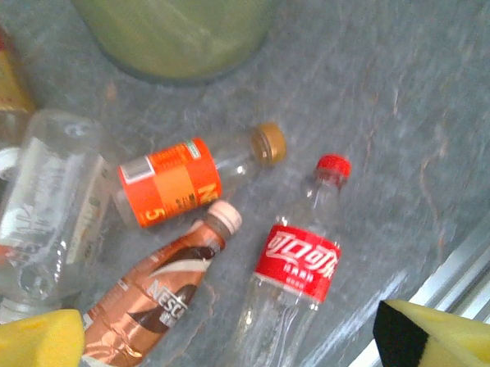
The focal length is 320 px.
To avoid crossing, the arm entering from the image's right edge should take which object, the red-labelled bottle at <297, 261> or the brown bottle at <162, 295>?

the red-labelled bottle

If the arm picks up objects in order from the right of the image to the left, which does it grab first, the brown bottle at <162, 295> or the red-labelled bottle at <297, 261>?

the red-labelled bottle

